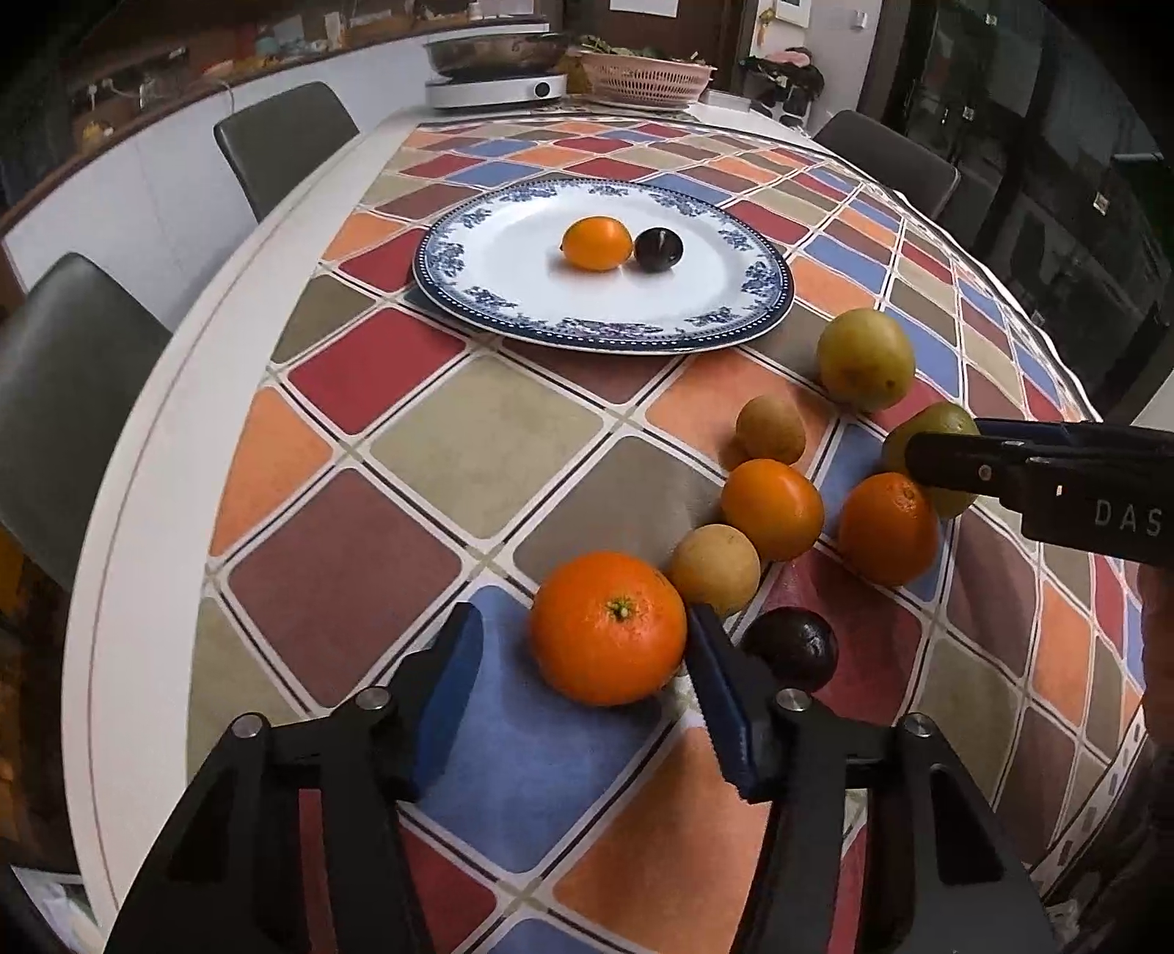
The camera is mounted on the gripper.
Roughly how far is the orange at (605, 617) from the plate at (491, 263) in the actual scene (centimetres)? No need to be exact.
21 cm

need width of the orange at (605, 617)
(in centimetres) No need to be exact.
4 cm

